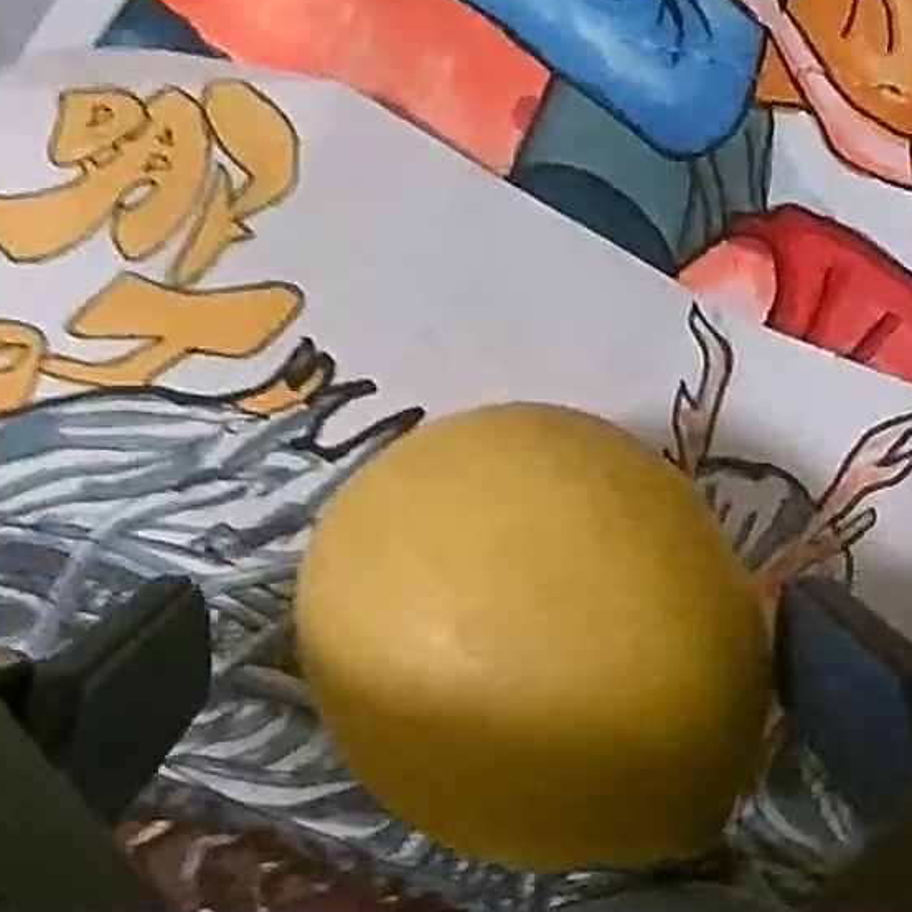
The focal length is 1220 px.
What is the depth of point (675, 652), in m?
0.13
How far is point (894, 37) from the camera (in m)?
0.23
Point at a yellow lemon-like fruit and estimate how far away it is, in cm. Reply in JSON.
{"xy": [533, 629], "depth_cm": 12.8}
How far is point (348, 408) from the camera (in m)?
0.18
